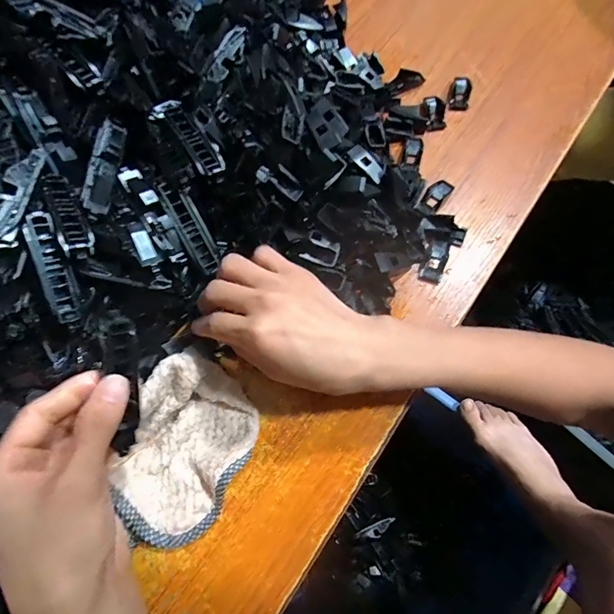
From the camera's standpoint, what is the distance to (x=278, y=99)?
0.322 meters

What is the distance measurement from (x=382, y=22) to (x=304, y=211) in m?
0.287

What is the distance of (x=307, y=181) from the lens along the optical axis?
1.036ft

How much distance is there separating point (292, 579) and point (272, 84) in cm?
37.9

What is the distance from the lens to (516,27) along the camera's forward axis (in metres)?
0.432

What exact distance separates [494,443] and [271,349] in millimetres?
435

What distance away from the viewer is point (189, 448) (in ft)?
0.947

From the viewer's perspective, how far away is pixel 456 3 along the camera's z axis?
0.453 m

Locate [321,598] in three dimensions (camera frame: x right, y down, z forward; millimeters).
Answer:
(25, 515, 678)

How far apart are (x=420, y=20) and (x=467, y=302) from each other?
0.349 metres

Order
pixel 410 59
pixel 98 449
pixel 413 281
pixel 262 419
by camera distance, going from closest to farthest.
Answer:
pixel 98 449 → pixel 262 419 → pixel 413 281 → pixel 410 59

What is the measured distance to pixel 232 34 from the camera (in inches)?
13.33

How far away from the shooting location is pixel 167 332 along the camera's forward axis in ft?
1.012

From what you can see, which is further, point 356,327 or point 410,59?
point 410,59

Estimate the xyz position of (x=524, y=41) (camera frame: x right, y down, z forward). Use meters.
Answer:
(0.239, -0.292, 0.422)

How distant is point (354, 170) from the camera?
1.077ft

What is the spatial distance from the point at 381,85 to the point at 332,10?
13.2 centimetres

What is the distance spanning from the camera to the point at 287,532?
0.266m

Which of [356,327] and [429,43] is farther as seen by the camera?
[429,43]

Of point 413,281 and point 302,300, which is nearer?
point 302,300

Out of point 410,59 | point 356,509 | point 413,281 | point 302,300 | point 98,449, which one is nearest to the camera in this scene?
point 98,449

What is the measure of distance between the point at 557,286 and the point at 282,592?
2.644ft

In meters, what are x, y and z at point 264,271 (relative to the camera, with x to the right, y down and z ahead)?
(-0.028, -0.023, 0.249)
